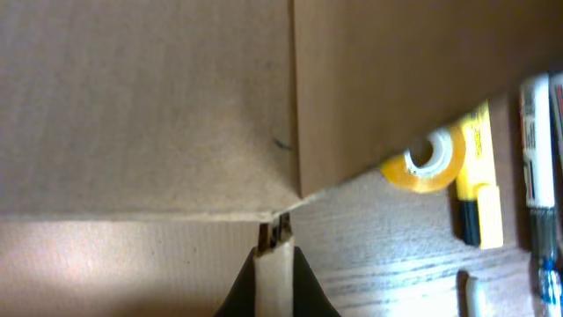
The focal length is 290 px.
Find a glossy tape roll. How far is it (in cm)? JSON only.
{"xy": [425, 179], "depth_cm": 18.9}
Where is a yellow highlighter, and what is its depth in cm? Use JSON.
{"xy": [476, 180], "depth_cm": 19.6}
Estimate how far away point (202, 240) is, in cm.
19.1
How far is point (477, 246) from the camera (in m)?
0.198
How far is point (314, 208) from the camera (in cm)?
19.9
